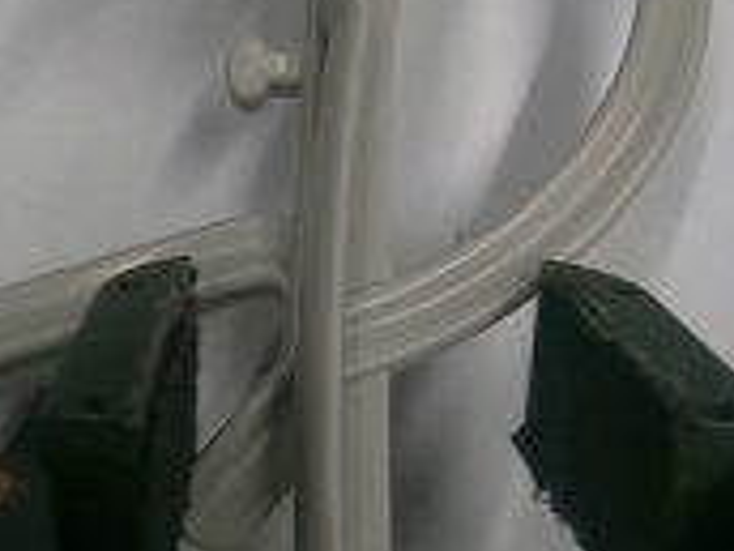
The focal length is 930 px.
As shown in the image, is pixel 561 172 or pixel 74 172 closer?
pixel 561 172

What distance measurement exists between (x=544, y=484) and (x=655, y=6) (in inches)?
2.37

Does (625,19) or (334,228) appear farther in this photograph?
(625,19)

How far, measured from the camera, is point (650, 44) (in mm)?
113

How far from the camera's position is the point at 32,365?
0.095 metres

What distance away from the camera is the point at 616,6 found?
0.496 ft

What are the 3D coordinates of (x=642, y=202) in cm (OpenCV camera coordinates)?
(4.0, -1.1, 13.9)

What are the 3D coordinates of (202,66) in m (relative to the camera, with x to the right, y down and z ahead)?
(-0.026, -0.032, 0.141)

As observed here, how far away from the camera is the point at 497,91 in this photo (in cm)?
14.3

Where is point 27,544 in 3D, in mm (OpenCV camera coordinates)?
(-21, 17, 56)

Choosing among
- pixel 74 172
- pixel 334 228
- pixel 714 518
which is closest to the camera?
pixel 714 518

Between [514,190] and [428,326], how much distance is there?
0.051 metres

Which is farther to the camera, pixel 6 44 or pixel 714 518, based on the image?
pixel 6 44

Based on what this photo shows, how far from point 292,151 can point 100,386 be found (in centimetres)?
7.2

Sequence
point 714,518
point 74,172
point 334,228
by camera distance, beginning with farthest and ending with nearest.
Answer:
1. point 74,172
2. point 334,228
3. point 714,518

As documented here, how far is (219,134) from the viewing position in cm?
13.7

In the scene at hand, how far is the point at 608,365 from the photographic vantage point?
0.263 ft

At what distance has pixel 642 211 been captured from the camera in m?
0.138

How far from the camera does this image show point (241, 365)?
104 millimetres

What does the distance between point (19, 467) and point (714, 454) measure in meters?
0.050

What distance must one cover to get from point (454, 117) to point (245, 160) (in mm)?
32

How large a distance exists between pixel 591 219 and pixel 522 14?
0.195ft

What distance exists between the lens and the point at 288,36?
0.473 feet
